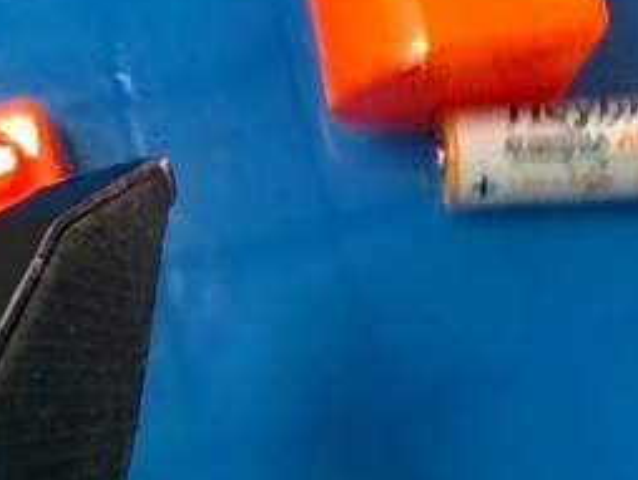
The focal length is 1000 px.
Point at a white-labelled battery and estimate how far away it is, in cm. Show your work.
Location: (636, 147)
Opposite edges: (616, 97), (622, 200)
Span in the image = √((622 - 616)² + (200 - 97)²) = 103 px
True span ≈ 1.4 cm
Distance from the camera = focal length · true span / span in the image = 1000 · 1.4 / 103 = 13.6 cm
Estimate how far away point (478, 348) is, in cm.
13.5
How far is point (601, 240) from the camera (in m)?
0.14
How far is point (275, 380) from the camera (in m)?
0.13
